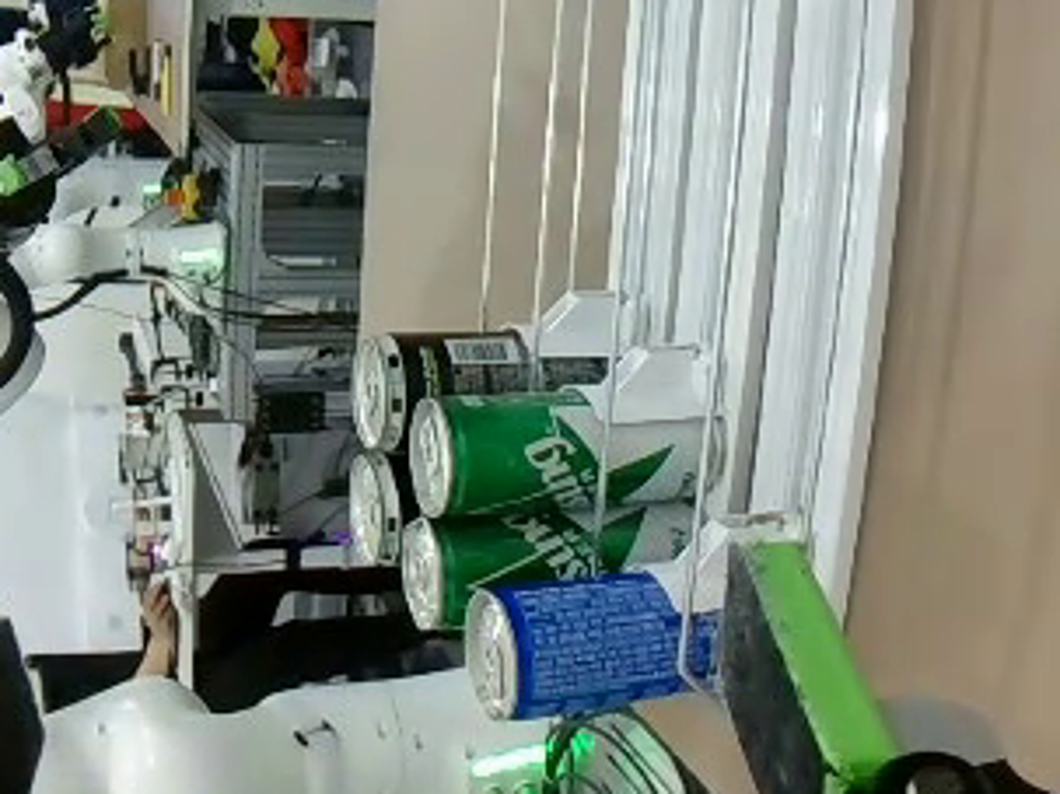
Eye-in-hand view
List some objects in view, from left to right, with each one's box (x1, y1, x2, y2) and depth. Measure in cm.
green soda can: [399, 504, 693, 630], 52.7 cm
green soda can: [409, 388, 703, 518], 52.0 cm
blue soda can: [465, 563, 721, 721], 46.3 cm

